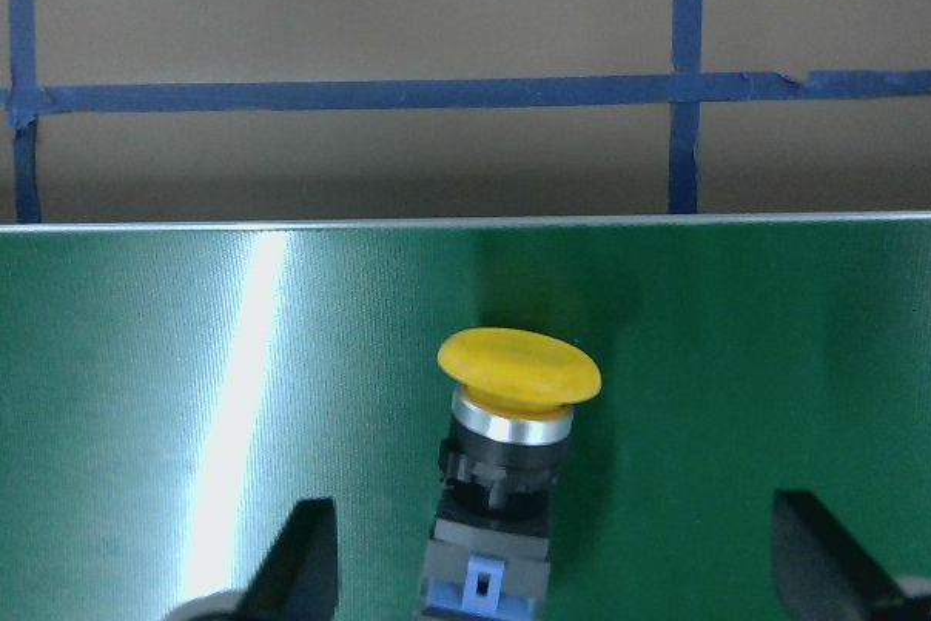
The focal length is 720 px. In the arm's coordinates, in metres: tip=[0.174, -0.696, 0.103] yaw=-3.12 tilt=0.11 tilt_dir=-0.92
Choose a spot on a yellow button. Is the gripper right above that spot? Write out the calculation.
Yellow button: at (515, 373)
Going straight down, the gripper lands at: (549, 482)
Error right in the image ≈ -0.007 m
Error up in the image ≈ 0.027 m
Image right, in the arm's axes = (cos(yaw), sin(yaw)) = (cos(-3.12), sin(-3.12)) = (-1.000, -0.022)
Image up, in the arm's axes = (-sin(yaw), cos(yaw)) = (0.022, -1.000)
Move = error right * image right + error up * image up = -0.007 * (-1.000, -0.022) + 0.027 * (0.022, -1.000) = (0.008, -0.027) m
Target = tip + move = (0.174, -0.696) + (0.008, -0.027) = (0.182, -0.723) m
Length of the move = sqrt(0.008^2 + (-0.027)^2) = 0.028 m
Lined up (within 0.02 m)? 0.028 >= 0.02, so no
